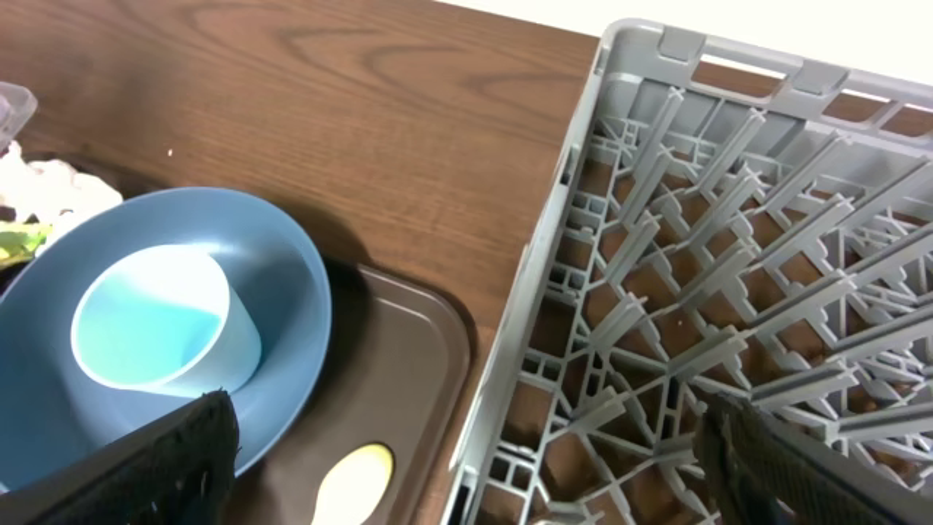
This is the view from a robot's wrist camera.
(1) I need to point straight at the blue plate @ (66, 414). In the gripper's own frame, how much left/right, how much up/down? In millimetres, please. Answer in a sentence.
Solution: The sideways and vertical offset from the gripper's axis to the blue plate @ (66, 414) is 243 millimetres to the left and 134 millimetres down.
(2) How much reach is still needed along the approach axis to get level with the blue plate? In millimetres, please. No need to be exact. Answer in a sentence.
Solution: Moving straight along its axis, the tool tip reaches the level of the blue plate after 148 millimetres.
